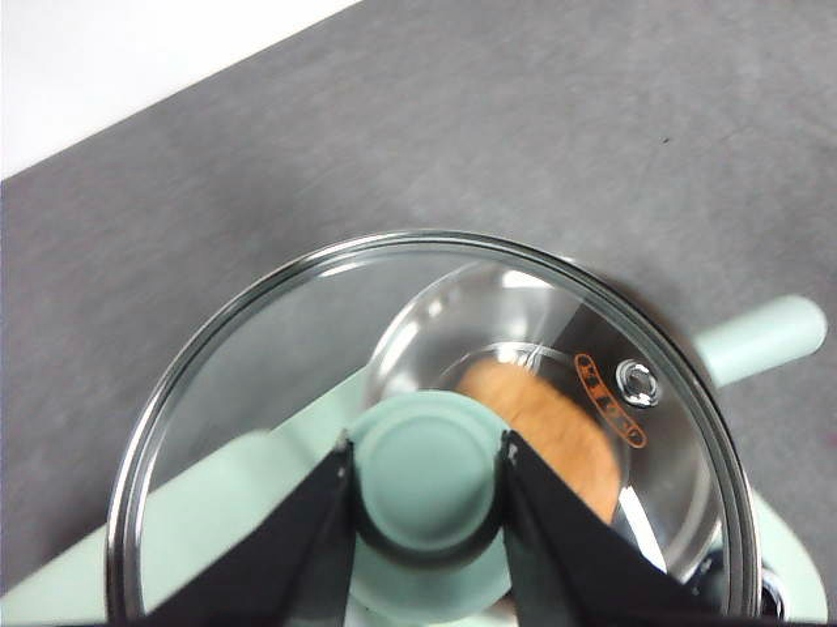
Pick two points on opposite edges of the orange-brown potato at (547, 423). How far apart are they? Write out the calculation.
Real size ≈ 5.3 cm
Opposite edges: (478, 361), (619, 488)
Size in the image = √((619 − 478)² + (488 − 361)²) = 190 px
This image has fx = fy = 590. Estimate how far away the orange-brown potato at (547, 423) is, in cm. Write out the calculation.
Depth = focal length × real size / size in the image = 590 × 5.3 / 190 = 16.5 cm
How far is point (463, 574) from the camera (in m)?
0.113
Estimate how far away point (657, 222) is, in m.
0.463
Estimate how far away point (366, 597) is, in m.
0.116
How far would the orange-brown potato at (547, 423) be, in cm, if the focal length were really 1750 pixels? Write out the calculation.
Depth = focal length × real size / size in the image = 1750 × 5.3 / 190 = 48.8 cm
